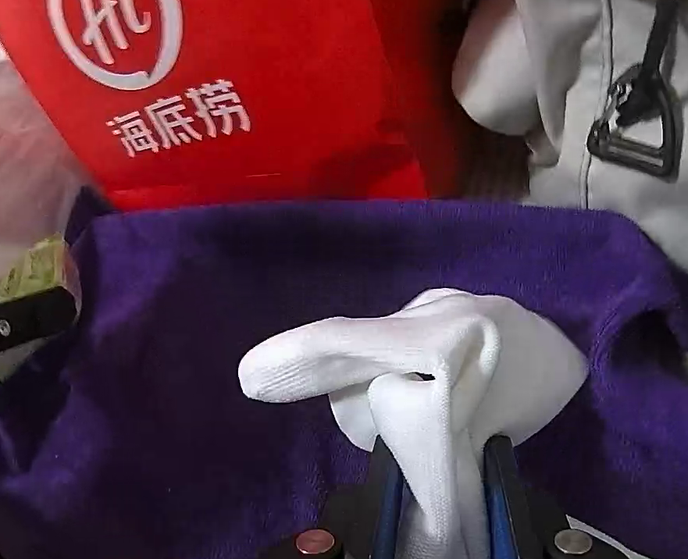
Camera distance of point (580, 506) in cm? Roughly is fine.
Approximately 11 cm.
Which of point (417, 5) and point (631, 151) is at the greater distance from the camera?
Farther: point (417, 5)
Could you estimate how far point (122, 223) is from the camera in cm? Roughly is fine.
Looks like 29 cm.
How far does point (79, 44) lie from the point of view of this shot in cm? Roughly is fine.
The camera is 19 cm from point (79, 44).
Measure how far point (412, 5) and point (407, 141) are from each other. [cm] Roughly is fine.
Looks like 6 cm.
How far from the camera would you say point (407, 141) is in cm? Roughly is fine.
Roughly 19 cm from the viewpoint.
